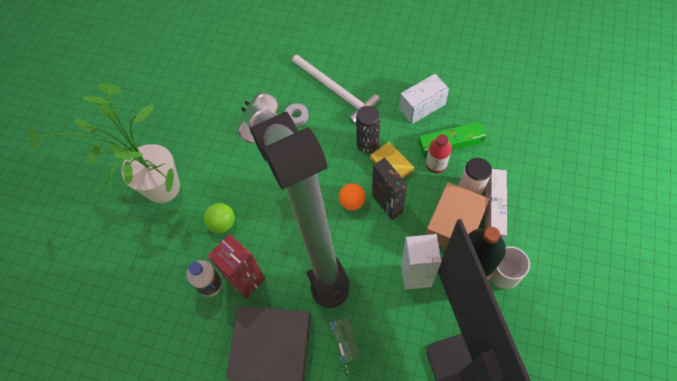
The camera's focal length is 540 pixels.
Q1. Guess how far the bottle @ column 204, row 278 is from the lens. Report lengths in metres.
A1. 1.29 m

Q2. In this picture, how far from the camera is the sponge @ column 394, row 159, in metres?
A2. 1.50 m

Q3. Can you see whether the spot at column 551, row 13 or the box @ column 237, row 266 is farther from the camera?
A3. the spot at column 551, row 13

Q4. I need to know: is the spot at column 337, row 302 over 2.9 m from the camera? (yes/no)
A4. no

Q5. i need the depth for the spot at column 377, row 193
Report lengths in metres.
A5. 1.42 m

Q6. Okay, the spot at column 27, row 282 versus the spot at column 494, row 363: which one's closer to the camera?
A6. the spot at column 494, row 363

Q7. What distance is the spot at column 18, row 157 from the camera at, in metres?
A7. 1.59 m

